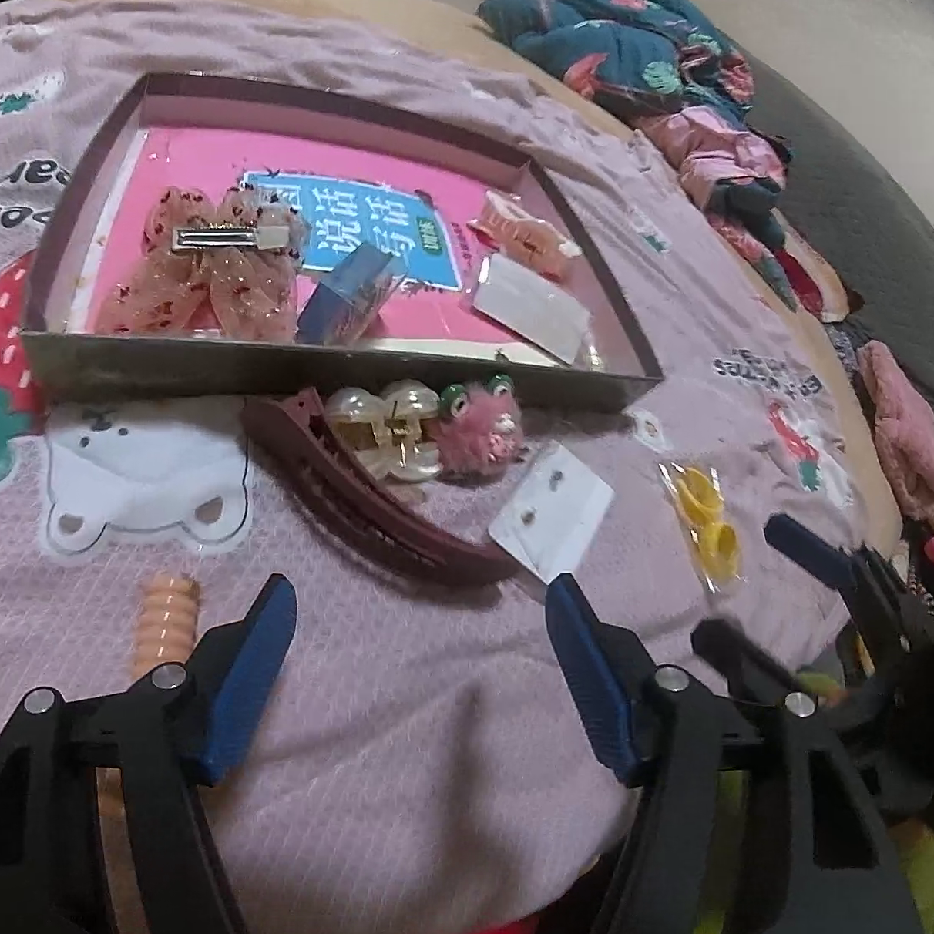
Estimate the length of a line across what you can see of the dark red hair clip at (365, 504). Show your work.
Real span ≈ 10.6 cm
Endpoints: (243, 415), (480, 589)
Span in pixels = sqrt((480 - 243)^2 + (589 - 415)^2) = 294 px
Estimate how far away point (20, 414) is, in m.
0.13
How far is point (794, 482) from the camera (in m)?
0.34
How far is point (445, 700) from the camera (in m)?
0.15
